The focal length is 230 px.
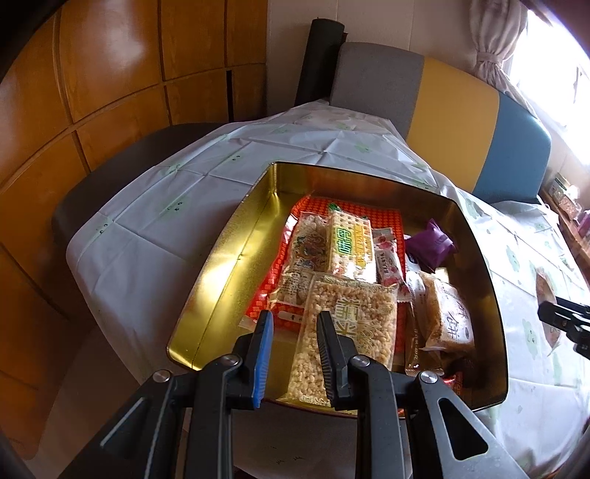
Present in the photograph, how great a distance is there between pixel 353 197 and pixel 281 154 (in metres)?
0.20

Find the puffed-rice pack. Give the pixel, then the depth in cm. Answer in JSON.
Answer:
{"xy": [354, 324], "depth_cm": 16.1}

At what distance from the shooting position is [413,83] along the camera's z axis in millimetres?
628

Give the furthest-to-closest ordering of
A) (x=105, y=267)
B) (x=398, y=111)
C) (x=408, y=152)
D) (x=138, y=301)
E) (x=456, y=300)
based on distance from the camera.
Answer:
1. (x=398, y=111)
2. (x=408, y=152)
3. (x=105, y=267)
4. (x=138, y=301)
5. (x=456, y=300)

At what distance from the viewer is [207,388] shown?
6.0 centimetres

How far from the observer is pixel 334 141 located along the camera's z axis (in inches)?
18.27

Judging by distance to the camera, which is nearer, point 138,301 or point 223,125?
point 138,301

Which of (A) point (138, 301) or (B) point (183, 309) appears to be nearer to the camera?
(B) point (183, 309)

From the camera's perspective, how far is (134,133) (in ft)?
1.84

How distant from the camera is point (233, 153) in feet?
1.38

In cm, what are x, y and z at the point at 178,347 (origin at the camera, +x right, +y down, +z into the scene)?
(-8.4, 6.7, 14.3)

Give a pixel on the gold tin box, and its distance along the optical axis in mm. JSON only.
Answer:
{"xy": [221, 265], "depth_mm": 207}

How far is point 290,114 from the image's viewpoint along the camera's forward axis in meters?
0.64

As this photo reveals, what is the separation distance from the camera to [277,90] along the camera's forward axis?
1.13 m

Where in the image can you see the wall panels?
[92,92]

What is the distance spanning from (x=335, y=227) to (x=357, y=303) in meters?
0.09

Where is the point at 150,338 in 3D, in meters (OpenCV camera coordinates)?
(-0.140, 0.080, 0.181)

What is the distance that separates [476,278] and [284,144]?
0.43 m

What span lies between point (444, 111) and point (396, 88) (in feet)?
0.73

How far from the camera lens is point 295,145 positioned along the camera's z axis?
444 millimetres
